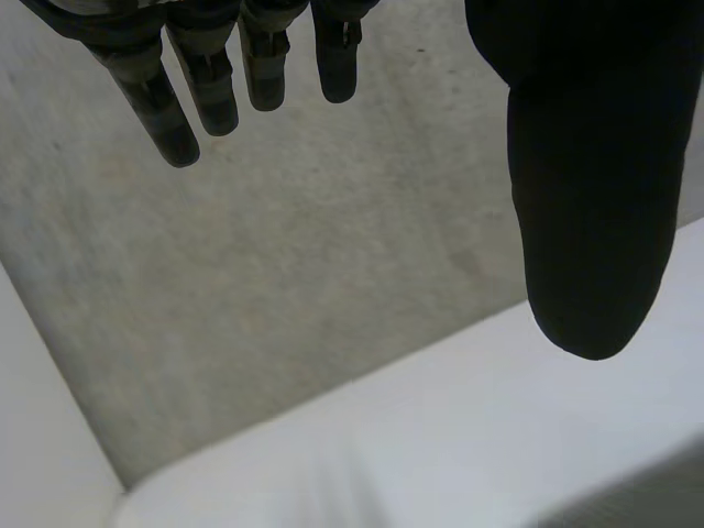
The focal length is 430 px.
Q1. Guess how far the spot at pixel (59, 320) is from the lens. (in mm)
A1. approx. 588 millimeters

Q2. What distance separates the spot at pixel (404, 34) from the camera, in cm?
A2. approx. 63.4 centimeters

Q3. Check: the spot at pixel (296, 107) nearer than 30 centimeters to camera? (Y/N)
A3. N

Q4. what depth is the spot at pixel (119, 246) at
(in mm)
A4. approx. 592 millimeters

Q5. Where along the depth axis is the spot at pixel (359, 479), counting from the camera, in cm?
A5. approx. 44.8 centimeters

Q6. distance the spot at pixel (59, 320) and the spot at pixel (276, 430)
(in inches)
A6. approx. 13.2 inches

